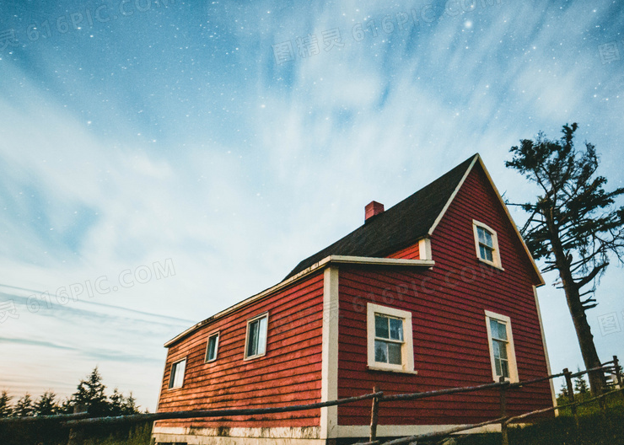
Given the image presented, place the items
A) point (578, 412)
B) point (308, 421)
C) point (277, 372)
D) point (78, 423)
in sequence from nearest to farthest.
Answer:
point (78, 423) → point (308, 421) → point (277, 372) → point (578, 412)

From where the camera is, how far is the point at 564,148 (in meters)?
17.2

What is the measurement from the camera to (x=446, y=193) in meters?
12.7

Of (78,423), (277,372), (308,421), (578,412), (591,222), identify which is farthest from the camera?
(591,222)

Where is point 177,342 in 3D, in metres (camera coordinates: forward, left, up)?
(17.89, 5.47, -5.14)

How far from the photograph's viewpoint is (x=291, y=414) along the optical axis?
29.3 feet

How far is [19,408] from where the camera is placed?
21976 millimetres

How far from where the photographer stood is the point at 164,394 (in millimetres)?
17614

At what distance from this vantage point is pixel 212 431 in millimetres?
12123

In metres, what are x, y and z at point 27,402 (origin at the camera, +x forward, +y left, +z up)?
(22.32, 13.86, -9.07)

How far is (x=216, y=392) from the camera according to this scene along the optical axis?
13057 mm

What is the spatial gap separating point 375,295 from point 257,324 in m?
3.97

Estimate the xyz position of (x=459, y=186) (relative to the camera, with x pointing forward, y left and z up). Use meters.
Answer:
(12.70, -4.95, 1.14)

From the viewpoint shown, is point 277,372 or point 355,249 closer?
point 277,372

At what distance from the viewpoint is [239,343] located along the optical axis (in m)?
12.4

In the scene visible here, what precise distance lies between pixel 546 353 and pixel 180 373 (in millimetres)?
13956

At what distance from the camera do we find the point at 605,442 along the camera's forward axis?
7352 millimetres

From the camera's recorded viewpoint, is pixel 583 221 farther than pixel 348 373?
Yes

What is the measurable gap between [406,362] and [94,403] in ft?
71.6

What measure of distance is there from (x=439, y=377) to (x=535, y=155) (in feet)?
42.8

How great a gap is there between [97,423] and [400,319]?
22.1ft

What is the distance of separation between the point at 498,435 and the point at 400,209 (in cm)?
874

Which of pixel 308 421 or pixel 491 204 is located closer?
pixel 308 421
